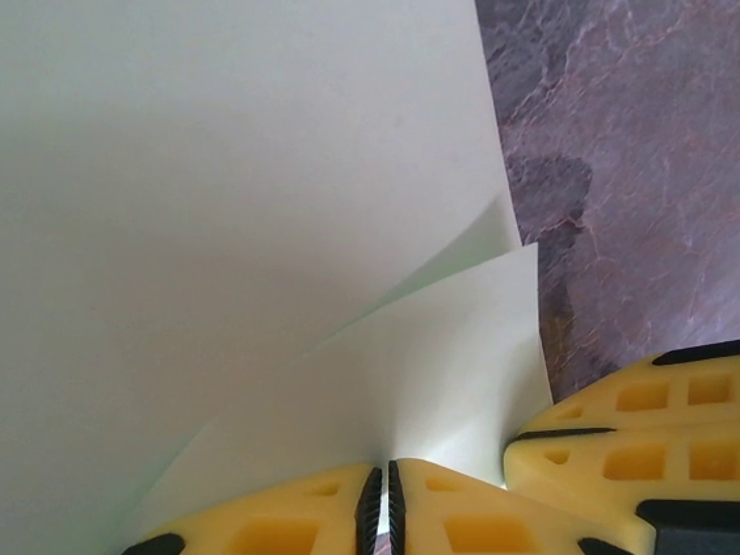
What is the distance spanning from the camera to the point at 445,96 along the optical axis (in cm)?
7.0

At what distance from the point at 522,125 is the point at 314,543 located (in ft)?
0.219

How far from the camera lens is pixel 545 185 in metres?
0.089

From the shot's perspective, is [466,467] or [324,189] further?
[466,467]

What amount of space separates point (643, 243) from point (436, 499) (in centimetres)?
7.9

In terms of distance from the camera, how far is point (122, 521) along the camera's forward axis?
0.065 m

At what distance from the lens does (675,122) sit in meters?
0.105

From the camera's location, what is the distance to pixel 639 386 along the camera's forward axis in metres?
0.110

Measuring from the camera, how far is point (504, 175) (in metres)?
0.082

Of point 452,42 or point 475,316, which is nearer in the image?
point 452,42

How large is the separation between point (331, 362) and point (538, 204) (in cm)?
4.6

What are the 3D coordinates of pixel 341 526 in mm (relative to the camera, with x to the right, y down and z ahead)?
(-4, 32, 66)

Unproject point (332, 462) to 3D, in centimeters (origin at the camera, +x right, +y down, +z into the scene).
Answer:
(-0.6, 3.0, 8.3)

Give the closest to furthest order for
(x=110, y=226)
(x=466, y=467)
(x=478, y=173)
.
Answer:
(x=110, y=226) → (x=478, y=173) → (x=466, y=467)

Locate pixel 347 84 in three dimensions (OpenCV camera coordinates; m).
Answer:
(-0.003, -0.023, 0.062)

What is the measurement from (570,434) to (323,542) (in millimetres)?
63

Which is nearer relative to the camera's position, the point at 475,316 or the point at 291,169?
the point at 291,169

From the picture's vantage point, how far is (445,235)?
3.14 inches

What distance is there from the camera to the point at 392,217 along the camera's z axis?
0.238 feet

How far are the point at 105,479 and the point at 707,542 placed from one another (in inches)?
3.24

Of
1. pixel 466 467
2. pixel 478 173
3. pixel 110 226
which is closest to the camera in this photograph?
pixel 110 226

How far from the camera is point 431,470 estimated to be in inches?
3.24

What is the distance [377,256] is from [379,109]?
0.065 feet
